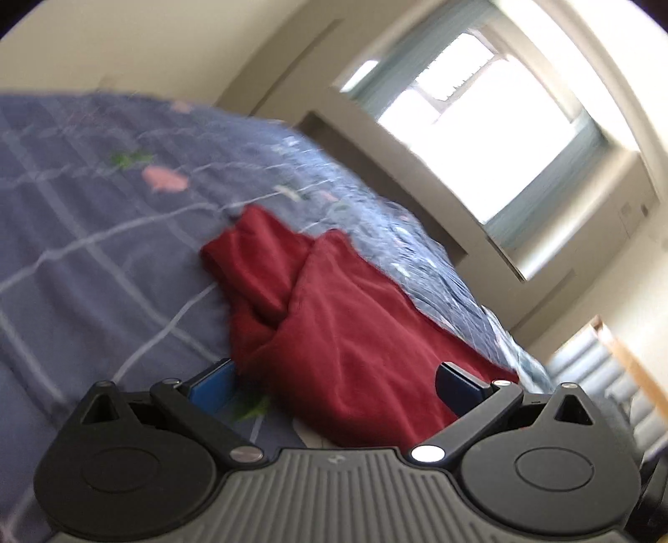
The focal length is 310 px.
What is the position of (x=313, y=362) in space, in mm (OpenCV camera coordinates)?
(-13, 37, 157)

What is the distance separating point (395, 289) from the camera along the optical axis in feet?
1.234

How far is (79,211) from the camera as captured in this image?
0.416ft

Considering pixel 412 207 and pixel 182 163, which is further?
pixel 412 207

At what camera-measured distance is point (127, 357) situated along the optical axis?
10.5 centimetres

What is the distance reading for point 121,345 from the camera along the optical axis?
0.105 meters

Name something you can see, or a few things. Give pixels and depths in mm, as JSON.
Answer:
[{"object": "bedspread", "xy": [84, 233], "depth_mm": 122}]

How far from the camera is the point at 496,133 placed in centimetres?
209.1

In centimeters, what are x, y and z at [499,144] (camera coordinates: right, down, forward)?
(134.7, -120.9, 211.6)

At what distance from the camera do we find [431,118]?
6.976ft

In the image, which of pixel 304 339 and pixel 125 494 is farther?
pixel 304 339

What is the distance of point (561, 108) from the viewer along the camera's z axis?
1.856 m

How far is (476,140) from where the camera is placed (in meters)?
2.139

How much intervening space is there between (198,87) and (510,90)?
241.4cm

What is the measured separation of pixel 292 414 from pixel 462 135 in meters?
2.597

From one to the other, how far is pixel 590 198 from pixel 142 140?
269.8 cm

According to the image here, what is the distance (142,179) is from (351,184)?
960 millimetres

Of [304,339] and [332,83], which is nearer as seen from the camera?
[304,339]
